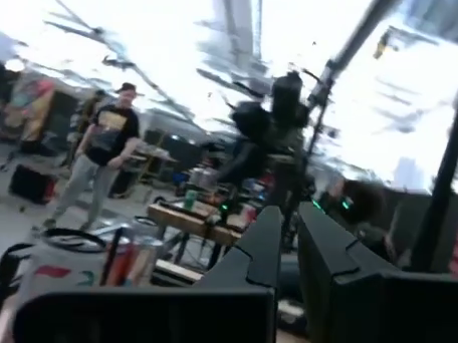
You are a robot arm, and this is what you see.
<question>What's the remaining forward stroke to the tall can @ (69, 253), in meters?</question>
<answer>0.121 m</answer>
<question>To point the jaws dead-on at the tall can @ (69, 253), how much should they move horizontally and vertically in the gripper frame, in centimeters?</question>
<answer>15.5 cm left, 9.9 cm down</answer>
